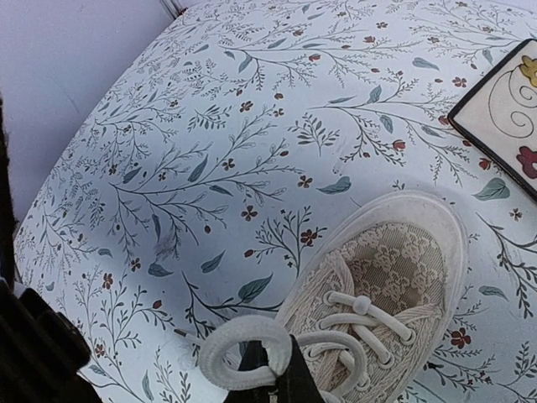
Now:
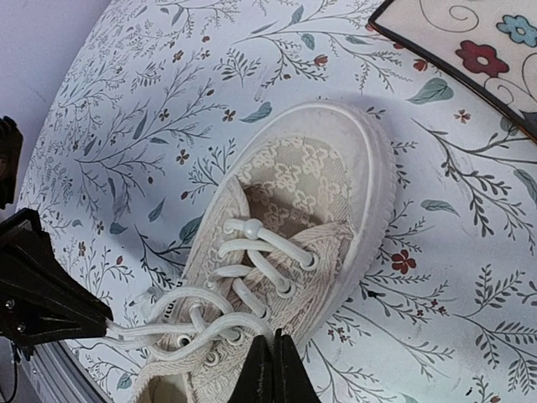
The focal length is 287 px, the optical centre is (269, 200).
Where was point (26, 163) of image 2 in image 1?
[45, 170]
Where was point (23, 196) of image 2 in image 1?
[37, 204]
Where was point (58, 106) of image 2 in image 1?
[94, 122]
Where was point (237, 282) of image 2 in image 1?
[344, 353]
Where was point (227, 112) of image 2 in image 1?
[303, 177]
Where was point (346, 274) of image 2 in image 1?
[429, 348]
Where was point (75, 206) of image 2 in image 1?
[104, 233]
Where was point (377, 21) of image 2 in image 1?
[455, 118]
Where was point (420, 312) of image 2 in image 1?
[470, 382]
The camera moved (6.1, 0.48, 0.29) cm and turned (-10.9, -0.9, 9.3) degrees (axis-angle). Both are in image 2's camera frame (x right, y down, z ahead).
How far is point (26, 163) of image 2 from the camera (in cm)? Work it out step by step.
Match in image 1: (45, 170)
Lens distortion: too large to triangulate
Estimated depth ≈ 49.1 cm
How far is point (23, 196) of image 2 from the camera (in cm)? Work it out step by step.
Match in image 1: (37, 204)
Lens distortion: too large to triangulate
Estimated depth ≈ 42.8 cm
